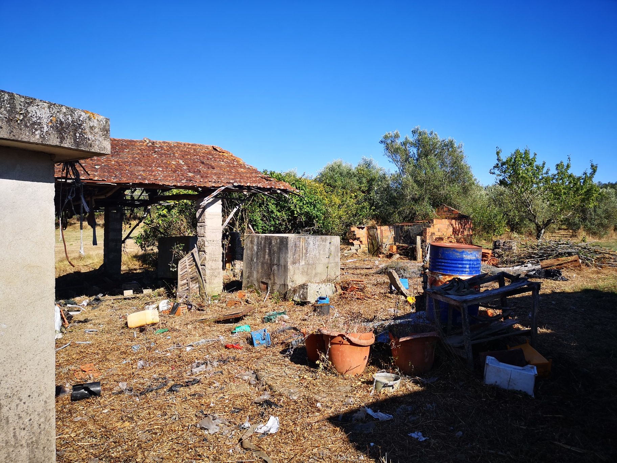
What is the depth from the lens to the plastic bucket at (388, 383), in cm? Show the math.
Edge pixels: (373, 382), (400, 382)
True span parallel to the image plane ≈ 31.9 cm
Span in the image = 400 - 373 = 27 px
Focal length ≈ 390 px
Distance = focal length × true span / span in the image = 390 × 31.9 / 27 = 460.8 cm
